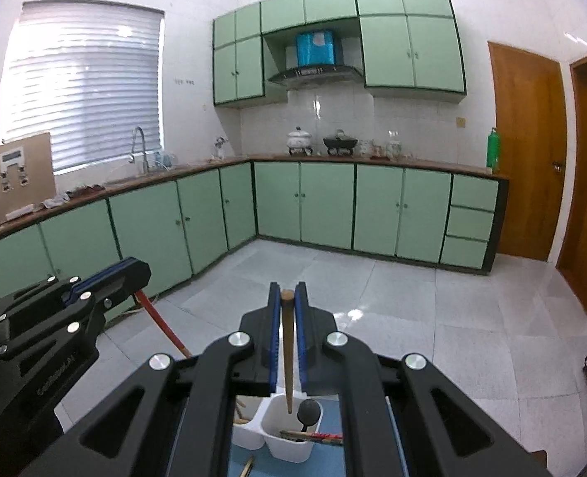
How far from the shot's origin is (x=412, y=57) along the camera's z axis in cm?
130.6

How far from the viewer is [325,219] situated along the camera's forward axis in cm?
203.6

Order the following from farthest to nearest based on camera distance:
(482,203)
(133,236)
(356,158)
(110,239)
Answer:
1. (356,158)
2. (482,203)
3. (133,236)
4. (110,239)

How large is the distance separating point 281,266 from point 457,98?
6.259ft

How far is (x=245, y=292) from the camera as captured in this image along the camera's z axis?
1.602 metres

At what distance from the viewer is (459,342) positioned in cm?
103.2

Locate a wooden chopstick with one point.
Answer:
(288, 355)

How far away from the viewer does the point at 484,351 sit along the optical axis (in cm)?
92.6

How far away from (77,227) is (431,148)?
2.559 meters

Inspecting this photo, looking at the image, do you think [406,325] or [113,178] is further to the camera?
[113,178]

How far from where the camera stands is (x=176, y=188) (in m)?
1.464

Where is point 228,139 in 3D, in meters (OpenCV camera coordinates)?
(-0.691, -1.057, 2.520)

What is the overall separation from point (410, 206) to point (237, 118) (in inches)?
80.50

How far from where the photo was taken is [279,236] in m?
2.311

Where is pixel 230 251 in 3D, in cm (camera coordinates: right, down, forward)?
(-55.1, 11.2, 216.7)

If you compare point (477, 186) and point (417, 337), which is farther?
point (477, 186)

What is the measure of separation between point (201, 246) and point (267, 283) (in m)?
0.543

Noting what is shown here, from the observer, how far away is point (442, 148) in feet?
5.935
